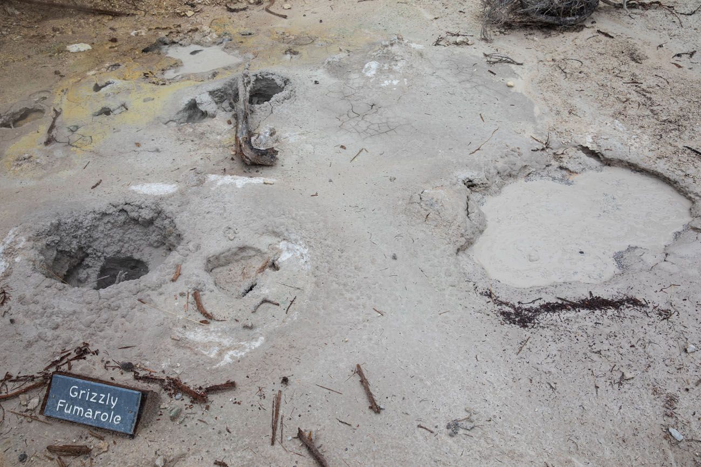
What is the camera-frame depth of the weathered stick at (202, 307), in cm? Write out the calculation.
Opposite edges: (193, 290), (218, 321)
Physical size across the line of sight: about 35.7 cm
Size in the image = sqrt((218 - 193)^2 + (321 - 290)^2) = 40 px
Focal length: about 450 px
Distance = focal length * physical size / size in the image = 450 * 35.7 / 40 = 401.6 cm
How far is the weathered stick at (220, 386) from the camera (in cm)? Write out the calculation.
Opposite edges: (203, 390), (236, 384)
Physical size across the line of sight: about 26.5 cm
Size in the image = sqrt((236 - 203)^2 + (390 - 384)^2) = 34 px
Distance = focal length * physical size / size in the image = 450 * 26.5 / 34 = 350.7 cm
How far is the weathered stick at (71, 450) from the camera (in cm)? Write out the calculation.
Opposite edges: (46, 449), (91, 450)
Physical size across the line of sight: about 31.5 cm
Size in the image = sqrt((91 - 46)^2 + (450 - 449)^2) = 45 px
Distance = focal length * physical size / size in the image = 450 * 31.5 / 45 = 315.0 cm
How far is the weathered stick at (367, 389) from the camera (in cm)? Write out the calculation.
Opposite edges: (356, 365), (379, 413)
Physical size across the line of sight: about 42.6 cm
Size in the image = sqrt((379 - 356)^2 + (413 - 365)^2) = 53 px
Distance = focal length * physical size / size in the image = 450 * 42.6 / 53 = 361.7 cm
